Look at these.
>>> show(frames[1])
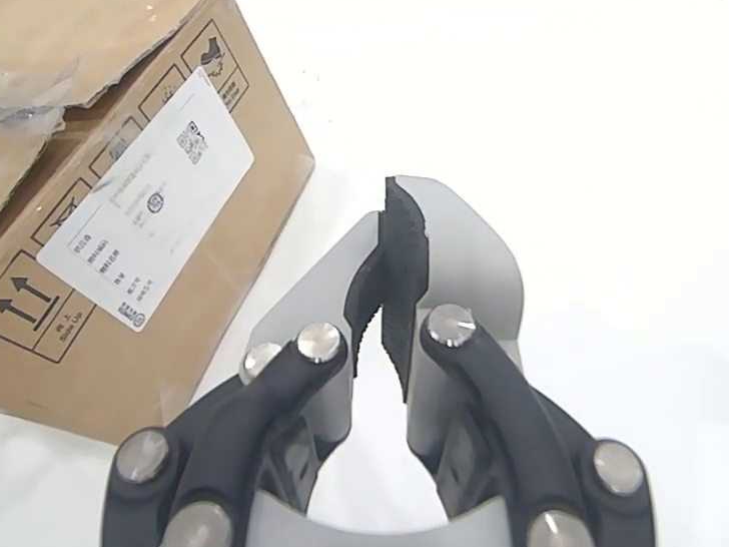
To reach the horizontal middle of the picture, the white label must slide right.
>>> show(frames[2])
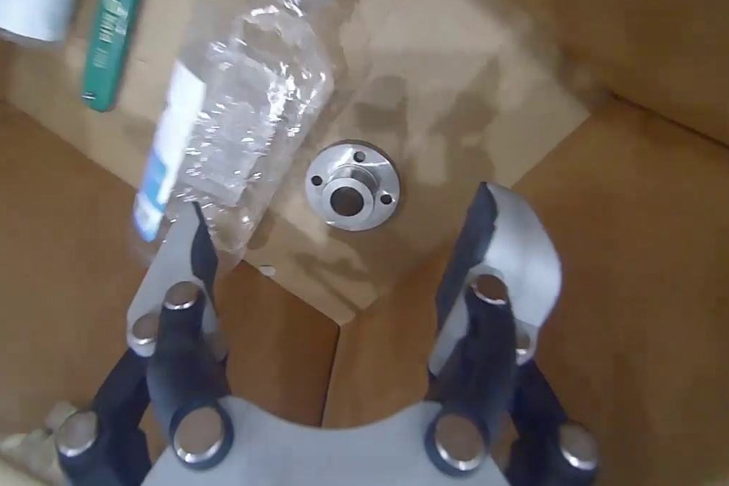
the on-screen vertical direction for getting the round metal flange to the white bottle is up
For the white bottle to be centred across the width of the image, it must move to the right.
